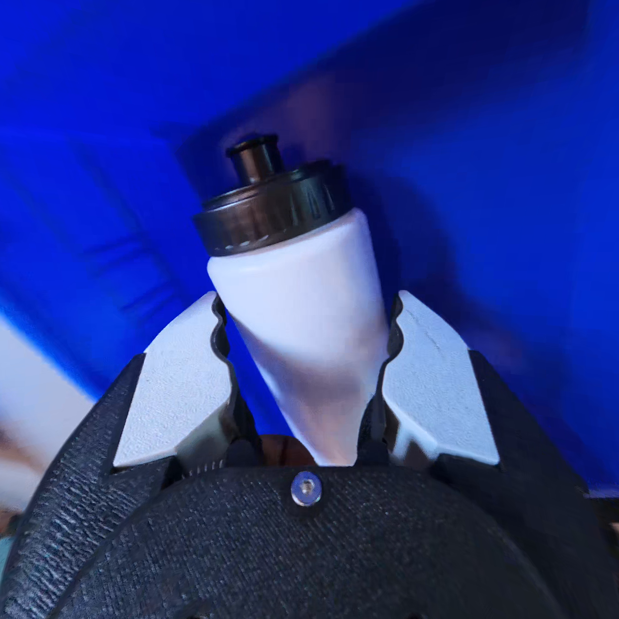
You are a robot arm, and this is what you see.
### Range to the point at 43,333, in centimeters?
Close to 7.8 centimeters.

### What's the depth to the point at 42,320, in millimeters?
I'd estimate 78 millimeters.

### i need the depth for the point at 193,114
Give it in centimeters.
11.9 centimeters from the camera.

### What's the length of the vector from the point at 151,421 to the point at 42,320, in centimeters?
Around 5.0 centimeters, point to point.

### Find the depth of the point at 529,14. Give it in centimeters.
About 9.8 centimeters.

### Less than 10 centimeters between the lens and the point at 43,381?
No

